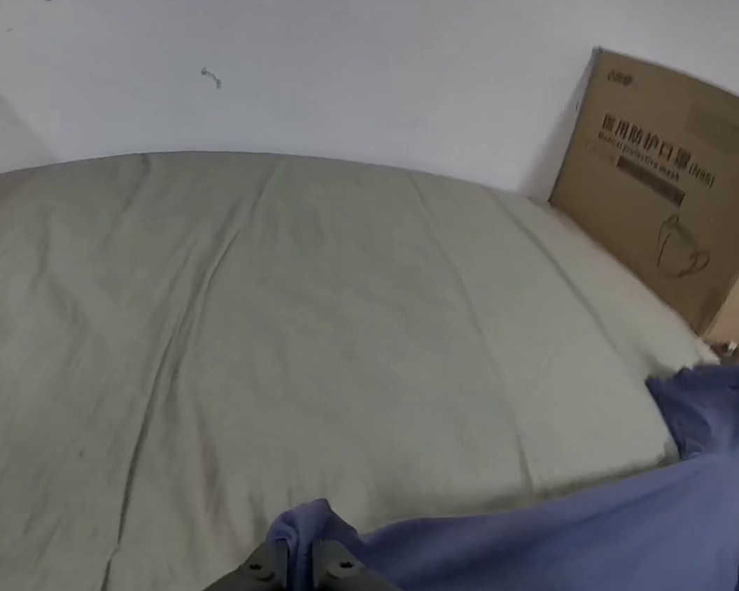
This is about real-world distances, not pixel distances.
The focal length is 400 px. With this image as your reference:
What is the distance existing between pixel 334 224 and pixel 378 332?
0.232 metres

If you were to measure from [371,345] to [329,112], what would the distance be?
0.692 meters

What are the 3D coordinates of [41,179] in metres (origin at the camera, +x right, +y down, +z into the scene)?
(-0.600, -0.263, 0.572)

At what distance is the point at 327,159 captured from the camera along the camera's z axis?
86.3cm

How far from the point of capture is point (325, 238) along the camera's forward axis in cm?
48.9

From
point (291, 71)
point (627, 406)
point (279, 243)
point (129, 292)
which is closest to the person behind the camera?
point (129, 292)

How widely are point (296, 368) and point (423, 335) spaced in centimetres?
12.9

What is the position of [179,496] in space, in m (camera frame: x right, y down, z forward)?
(-0.101, 0.107, 0.177)

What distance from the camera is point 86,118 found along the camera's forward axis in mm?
665

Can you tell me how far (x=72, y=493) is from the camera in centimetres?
15.5

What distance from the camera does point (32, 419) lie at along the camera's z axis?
184 millimetres

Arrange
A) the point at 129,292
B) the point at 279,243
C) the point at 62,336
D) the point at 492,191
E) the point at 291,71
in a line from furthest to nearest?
1. the point at 492,191
2. the point at 291,71
3. the point at 279,243
4. the point at 129,292
5. the point at 62,336

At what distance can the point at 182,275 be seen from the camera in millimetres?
358

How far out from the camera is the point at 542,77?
917mm

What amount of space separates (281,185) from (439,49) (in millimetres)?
537

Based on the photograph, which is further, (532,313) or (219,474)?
(532,313)

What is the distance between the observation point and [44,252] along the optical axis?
13.92 inches

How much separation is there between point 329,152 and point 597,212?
695 millimetres

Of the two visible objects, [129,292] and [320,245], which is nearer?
[129,292]

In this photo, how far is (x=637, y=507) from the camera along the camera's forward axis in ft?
0.781

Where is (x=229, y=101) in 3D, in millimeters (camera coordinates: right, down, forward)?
(-274, -428, 765)

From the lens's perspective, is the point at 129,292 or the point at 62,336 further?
the point at 129,292

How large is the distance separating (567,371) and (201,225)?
1.467ft
